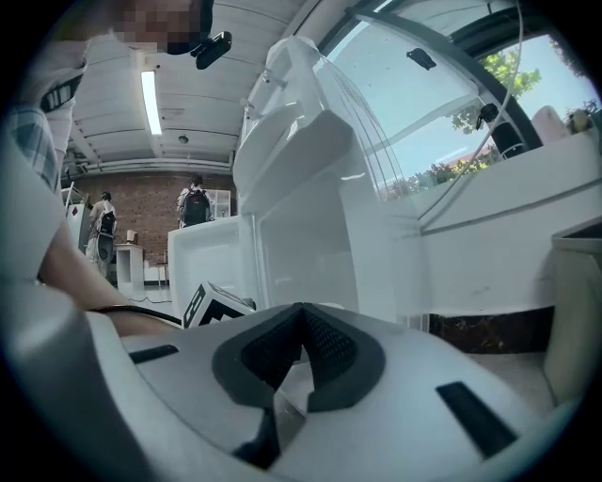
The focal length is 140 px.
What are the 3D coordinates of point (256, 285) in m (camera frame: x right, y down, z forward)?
(-0.116, 0.122, 0.332)

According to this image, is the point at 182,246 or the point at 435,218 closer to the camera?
the point at 435,218

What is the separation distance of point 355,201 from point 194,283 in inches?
19.32

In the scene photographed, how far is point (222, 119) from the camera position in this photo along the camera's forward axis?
6.774 ft

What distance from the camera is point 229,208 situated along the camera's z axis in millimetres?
2995

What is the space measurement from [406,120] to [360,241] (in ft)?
2.803

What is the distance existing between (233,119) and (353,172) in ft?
10.848

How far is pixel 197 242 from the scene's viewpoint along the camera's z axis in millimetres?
365

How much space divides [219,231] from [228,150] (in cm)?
368.6

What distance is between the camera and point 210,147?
8.744 feet

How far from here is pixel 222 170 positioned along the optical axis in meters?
3.131

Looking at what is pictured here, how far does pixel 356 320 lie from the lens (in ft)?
0.257

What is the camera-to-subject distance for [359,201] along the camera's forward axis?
13.3 centimetres

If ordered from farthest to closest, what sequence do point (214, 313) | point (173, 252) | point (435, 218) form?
point (173, 252)
point (435, 218)
point (214, 313)

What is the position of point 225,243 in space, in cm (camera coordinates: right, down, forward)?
(-21.9, 1.9, 37.0)

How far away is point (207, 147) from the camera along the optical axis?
8.671ft

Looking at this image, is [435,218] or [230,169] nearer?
[435,218]

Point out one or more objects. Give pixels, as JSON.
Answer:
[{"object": "bright ceiling strip light", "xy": [150, 89]}]
